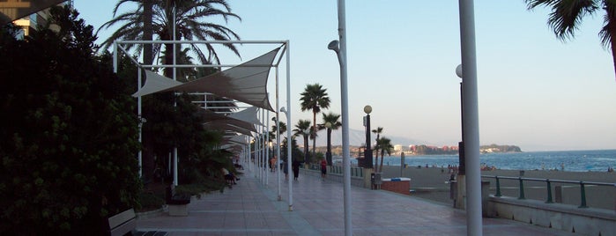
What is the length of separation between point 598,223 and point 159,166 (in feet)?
59.0

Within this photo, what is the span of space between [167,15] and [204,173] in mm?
9507

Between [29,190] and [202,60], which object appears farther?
[202,60]

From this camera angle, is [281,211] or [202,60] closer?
[281,211]

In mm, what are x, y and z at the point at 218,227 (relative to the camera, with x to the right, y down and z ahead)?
(-1787, 2181, 11680)

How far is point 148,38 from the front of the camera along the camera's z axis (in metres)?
20.7

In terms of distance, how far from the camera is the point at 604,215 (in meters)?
9.58

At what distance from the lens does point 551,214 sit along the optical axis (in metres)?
11.0

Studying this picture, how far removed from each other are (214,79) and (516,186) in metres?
23.9

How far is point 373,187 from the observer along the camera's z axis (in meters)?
25.1

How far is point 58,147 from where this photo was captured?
6.61 m

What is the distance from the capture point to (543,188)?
1097 inches

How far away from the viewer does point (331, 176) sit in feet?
118

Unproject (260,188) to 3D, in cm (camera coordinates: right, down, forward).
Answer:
(-225, 336, 2784)

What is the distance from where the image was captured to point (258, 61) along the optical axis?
563 inches

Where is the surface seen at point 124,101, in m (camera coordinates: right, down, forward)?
(-2.50, -0.22, 8.01)

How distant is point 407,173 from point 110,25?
59025mm

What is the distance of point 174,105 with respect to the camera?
20141 millimetres

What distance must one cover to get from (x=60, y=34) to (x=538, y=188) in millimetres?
24954

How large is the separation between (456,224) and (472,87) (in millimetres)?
8320

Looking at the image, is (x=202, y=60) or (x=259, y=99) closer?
(x=259, y=99)

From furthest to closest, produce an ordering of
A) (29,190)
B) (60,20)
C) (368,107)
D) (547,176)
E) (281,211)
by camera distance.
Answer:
(547,176), (368,107), (281,211), (60,20), (29,190)

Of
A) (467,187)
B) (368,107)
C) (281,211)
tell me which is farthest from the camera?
(368,107)
